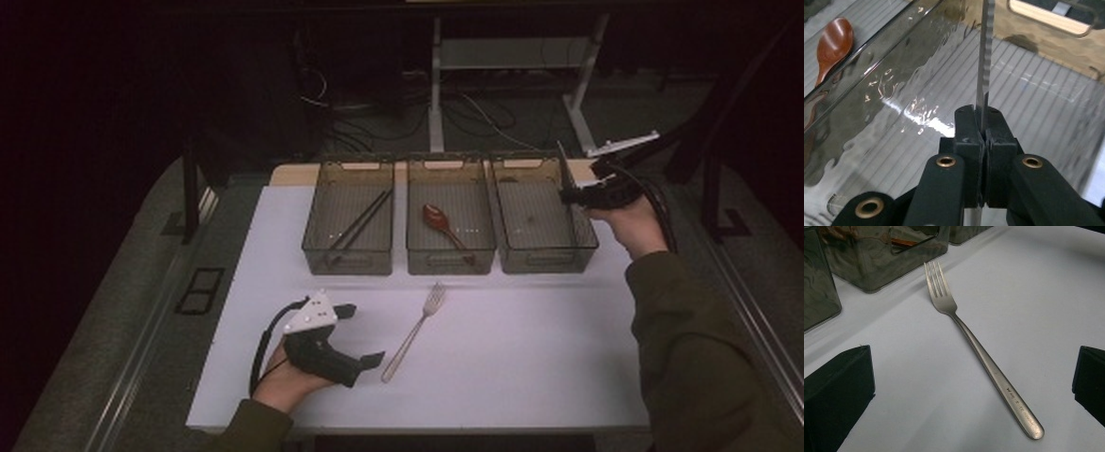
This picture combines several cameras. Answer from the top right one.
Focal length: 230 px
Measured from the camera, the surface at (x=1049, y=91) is 0.24 m away.
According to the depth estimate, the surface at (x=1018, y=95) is 0.24 m from the camera.
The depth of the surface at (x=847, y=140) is 0.19 m.
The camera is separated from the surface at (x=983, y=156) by 0.08 m.
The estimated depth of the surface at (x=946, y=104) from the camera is 0.23 m.
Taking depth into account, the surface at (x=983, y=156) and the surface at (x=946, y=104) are 0.16 m apart.
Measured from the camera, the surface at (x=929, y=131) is 0.22 m away.
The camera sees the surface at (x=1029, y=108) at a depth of 0.23 m.
